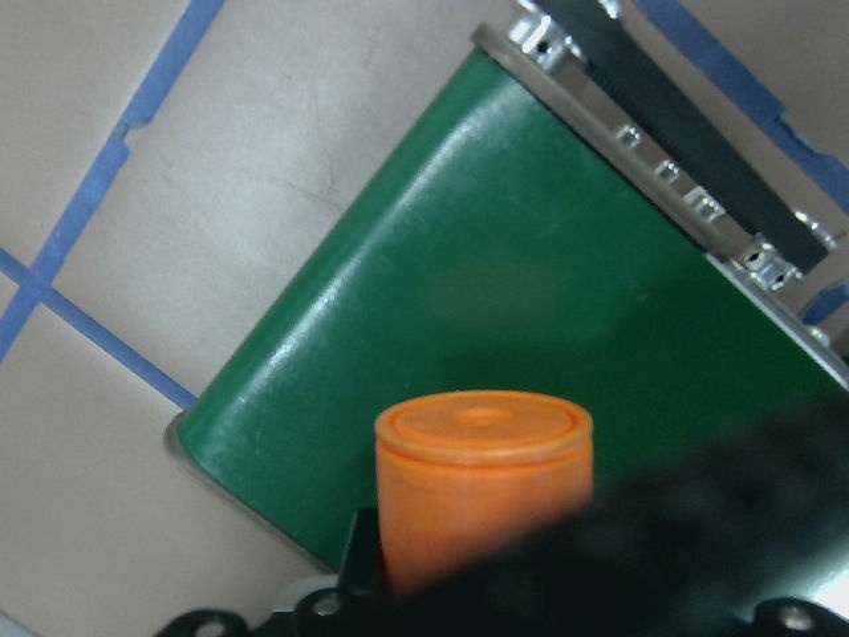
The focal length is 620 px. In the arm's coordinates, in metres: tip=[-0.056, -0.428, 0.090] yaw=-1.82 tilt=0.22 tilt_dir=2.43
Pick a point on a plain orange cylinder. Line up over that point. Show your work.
Plain orange cylinder: at (482, 467)
Going straight down, the gripper lands at: (483, 386)
Gap right in the picture ~ 0.002 m
Gap up in the picture ~ 0.040 m, after correcting for the viewing angle (in raw pixels, the point is below the landing spot)
Picture right, in the arm's axes = (cos(yaw), sin(yaw)) = (cos(-1.82), sin(-1.82)) = (-0.247, -0.969)
Picture up, in the arm's axes = (-sin(yaw), cos(yaw)) = (0.969, -0.247)
Move = gap right * picture right + gap up * picture up = 0.002 * (-0.247, -0.969) + 0.040 * (0.969, -0.247) = (0.038, -0.012) m
Target = tip + move = (-0.056, -0.428) + (0.038, -0.012) = (-0.018, -0.440) m
Length of the move = sqrt(0.038**2 + (-0.012)**2) = 0.040 m
Lined up to begin with (within 0.02 m)? 0.040 >= 0.02, so no
